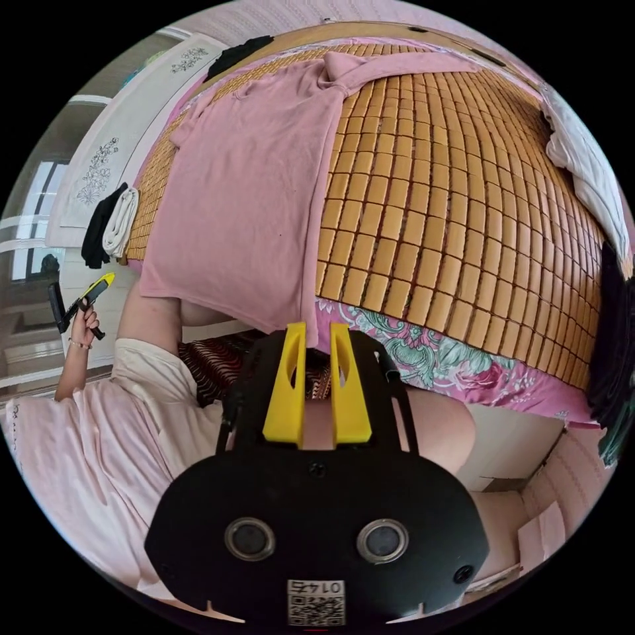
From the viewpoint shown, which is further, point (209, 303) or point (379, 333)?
point (209, 303)

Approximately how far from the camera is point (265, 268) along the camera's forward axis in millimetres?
210

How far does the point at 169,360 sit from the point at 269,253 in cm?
29.3

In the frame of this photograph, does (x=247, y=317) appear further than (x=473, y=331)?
Yes

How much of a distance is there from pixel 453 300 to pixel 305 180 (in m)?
0.202

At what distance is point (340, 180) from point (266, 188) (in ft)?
0.318

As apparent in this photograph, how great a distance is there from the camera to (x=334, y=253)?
0.598 feet

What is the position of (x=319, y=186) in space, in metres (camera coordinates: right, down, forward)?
(0.000, -0.149, 0.170)

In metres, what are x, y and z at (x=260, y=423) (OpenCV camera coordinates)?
(-0.022, 0.037, 0.061)

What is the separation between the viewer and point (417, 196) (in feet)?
0.480

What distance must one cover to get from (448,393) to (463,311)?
99 millimetres

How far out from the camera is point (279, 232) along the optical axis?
19.7cm

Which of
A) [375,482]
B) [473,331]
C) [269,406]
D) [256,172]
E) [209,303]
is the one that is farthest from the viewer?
[209,303]

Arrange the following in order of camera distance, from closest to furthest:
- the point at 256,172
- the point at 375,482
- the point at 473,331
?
the point at 375,482 < the point at 473,331 < the point at 256,172

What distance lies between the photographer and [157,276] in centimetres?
31.5

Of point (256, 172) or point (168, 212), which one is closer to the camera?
point (256, 172)

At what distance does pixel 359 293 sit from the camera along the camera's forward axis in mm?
178

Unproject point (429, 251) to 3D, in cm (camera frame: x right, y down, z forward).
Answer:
(10.4, -6.7, 14.9)

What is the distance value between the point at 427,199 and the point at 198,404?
457mm

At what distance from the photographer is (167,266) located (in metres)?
0.294

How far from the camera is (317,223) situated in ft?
0.581

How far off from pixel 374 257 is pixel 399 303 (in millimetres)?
51

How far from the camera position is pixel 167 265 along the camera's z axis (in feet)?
0.964
